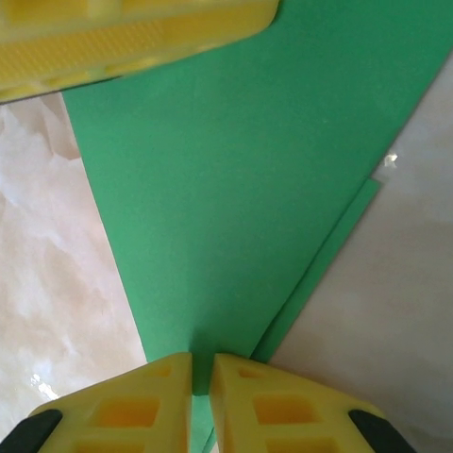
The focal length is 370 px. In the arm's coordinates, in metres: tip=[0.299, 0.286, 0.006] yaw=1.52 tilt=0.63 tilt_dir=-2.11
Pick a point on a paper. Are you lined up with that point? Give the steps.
Paper: pixel (225, 188)
Going straight down, the gripper lands at: (208, 370)
Error right in the image ≈ 0.006 m
Error up in the image ≈ 0.045 m
Image right, in the arm's axes = (cos(yaw), sin(yaw)) = (cos(1.52), sin(1.52)) = (0.051, 0.999)
Image up, in the arm's axes = (-sin(yaw), cos(yaw)) = (-0.999, 0.051)
Move = error right × image right + error up × image up = 0.006 × (0.051, 0.999) + 0.045 × (-0.999, 0.051) = (-0.045, 0.008) m
Goal = tip + move = (0.299, 0.286) + (-0.045, 0.008) = (0.254, 0.294) m
Distance to move = √((-0.045)² + 0.008²) = 0.046 m
Lined up (within 0.02 m)? 0.046 ≥ 0.02, so no
